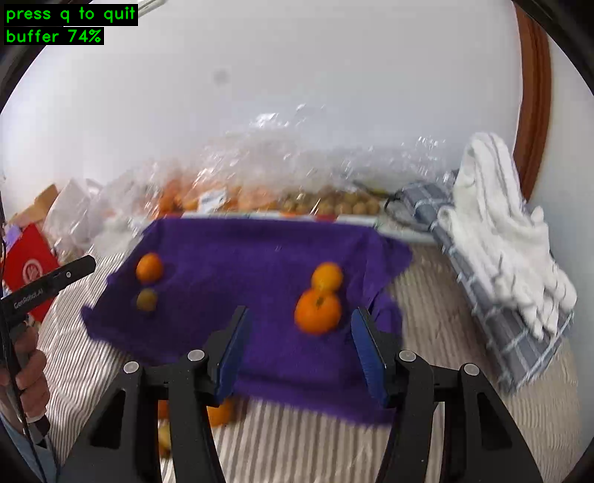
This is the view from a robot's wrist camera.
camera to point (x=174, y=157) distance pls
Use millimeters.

390 mm

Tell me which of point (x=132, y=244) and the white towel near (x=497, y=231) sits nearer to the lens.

The white towel near (x=497, y=231)

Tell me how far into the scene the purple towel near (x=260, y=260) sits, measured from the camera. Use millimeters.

284 mm

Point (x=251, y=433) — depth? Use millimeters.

143 mm

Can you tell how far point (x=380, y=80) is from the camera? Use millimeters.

289 mm

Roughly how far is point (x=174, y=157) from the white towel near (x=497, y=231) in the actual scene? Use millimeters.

554 mm

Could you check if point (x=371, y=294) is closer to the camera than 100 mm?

No

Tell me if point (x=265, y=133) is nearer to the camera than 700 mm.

Yes

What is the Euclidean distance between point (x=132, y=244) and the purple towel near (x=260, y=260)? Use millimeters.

264 mm

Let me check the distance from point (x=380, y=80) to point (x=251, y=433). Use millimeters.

498 mm

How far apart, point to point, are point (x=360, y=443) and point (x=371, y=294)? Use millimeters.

137 mm

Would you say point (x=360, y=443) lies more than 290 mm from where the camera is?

No

